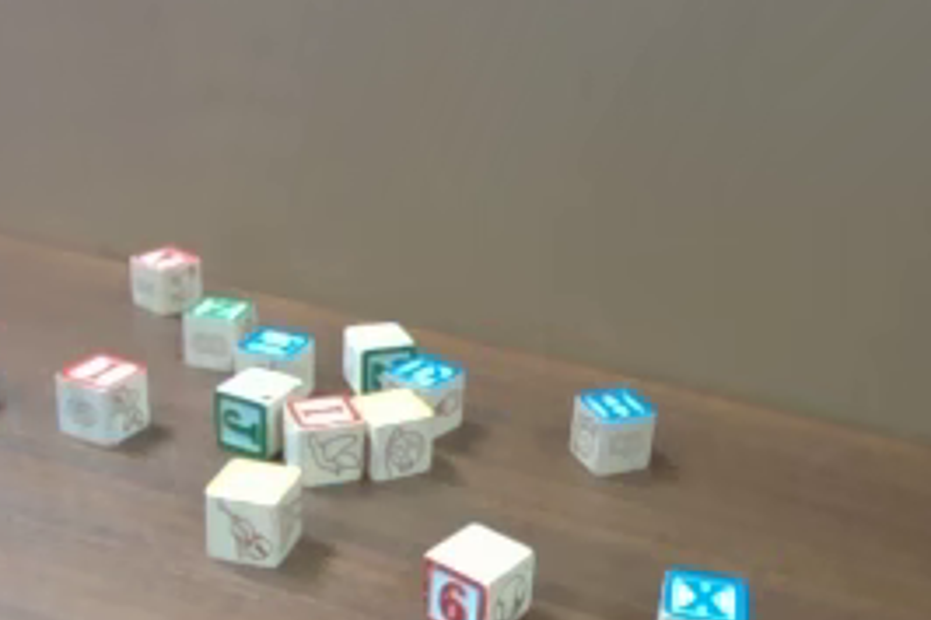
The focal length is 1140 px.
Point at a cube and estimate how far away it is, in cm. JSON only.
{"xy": [477, 565], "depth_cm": 41.2}
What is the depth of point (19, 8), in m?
0.71
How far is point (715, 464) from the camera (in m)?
0.56
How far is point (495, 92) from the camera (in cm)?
62.5
